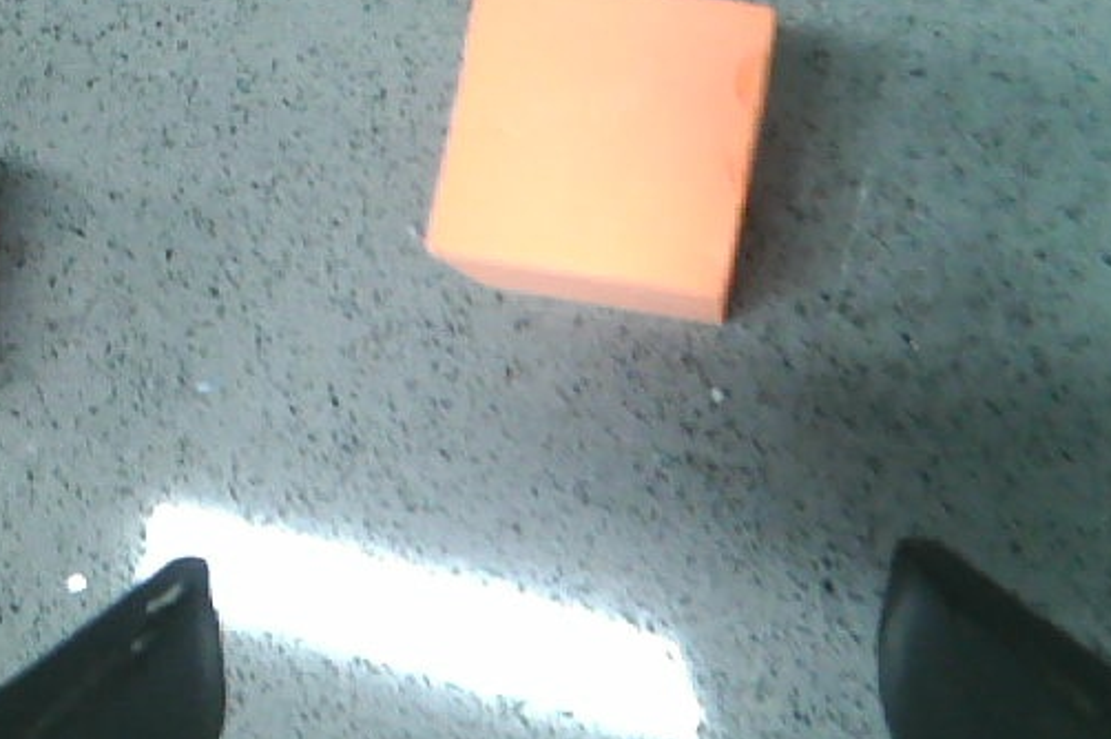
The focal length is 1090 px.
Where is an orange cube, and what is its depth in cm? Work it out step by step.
Pixel: (607, 113)
Edges: (451, 116), (750, 166)
Apparent span = √((750 - 451)² + (166 - 116)²) = 303 px
True span ≈ 6.1 cm
Distance = focal length × true span / apparent span = 1090 × 6.1 / 303 = 21.9 cm
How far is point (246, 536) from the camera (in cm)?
28.3
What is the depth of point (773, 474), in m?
0.266
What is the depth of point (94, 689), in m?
0.087
